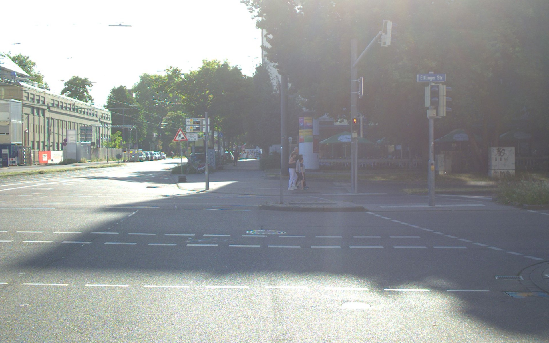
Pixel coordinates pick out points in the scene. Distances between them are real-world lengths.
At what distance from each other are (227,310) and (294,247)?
669 cm

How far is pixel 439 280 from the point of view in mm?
12500

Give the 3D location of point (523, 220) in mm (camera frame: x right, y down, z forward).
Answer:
(5574, 1149, 21727)

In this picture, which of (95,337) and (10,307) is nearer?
(95,337)

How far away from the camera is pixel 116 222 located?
20925 millimetres

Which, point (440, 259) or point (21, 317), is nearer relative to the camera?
point (21, 317)

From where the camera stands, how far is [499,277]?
12.9 metres

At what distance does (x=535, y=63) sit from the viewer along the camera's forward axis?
42200mm

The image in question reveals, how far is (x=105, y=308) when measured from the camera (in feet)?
32.2

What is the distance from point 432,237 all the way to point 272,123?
180 feet

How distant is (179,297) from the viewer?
10.7 meters

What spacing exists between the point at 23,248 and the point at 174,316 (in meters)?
6.62

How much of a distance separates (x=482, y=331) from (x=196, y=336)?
262 centimetres

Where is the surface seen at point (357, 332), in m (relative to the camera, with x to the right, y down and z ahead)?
(0.76, 1.47, 8.77)

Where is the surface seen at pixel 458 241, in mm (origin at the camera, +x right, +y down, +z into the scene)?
(3353, 1312, 17656)

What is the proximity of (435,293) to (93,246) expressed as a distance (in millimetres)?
6715

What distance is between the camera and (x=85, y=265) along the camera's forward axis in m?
13.6

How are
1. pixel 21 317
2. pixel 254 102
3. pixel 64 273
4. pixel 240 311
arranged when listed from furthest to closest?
pixel 254 102, pixel 64 273, pixel 240 311, pixel 21 317

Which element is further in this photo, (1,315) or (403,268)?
(403,268)

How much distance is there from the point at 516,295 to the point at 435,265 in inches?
115

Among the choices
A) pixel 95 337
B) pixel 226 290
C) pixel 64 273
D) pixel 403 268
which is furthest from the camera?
pixel 403 268

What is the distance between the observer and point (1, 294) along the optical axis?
10578mm

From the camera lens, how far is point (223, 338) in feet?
27.5
